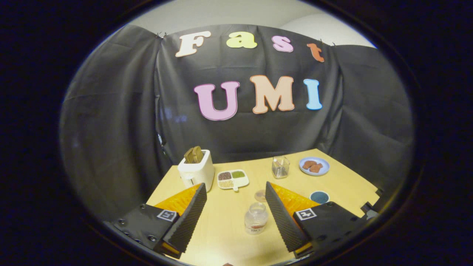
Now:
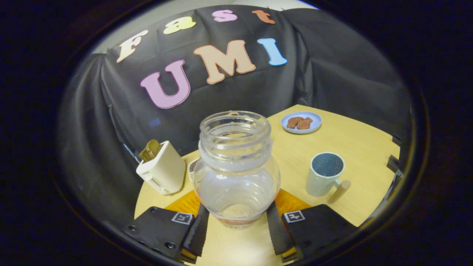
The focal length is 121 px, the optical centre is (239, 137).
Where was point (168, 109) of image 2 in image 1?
[212, 121]
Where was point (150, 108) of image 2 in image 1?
[195, 114]
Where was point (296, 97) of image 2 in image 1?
[318, 141]
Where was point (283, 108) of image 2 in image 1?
[304, 149]
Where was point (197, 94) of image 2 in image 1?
[240, 117]
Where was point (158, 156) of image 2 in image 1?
[203, 162]
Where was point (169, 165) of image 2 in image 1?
[207, 171]
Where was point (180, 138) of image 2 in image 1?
[214, 149]
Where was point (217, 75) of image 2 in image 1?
[262, 107]
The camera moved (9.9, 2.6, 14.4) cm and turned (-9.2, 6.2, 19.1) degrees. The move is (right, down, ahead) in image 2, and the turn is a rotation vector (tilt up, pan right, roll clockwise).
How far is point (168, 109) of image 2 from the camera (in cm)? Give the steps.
Same point in image 1: (212, 121)
Lens distortion: too large to triangulate
Depth by eye: about 61.0 cm
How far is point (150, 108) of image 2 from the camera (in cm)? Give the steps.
Same point in image 1: (195, 114)
Lens distortion: too large to triangulate
Depth by eye: about 56.4 cm
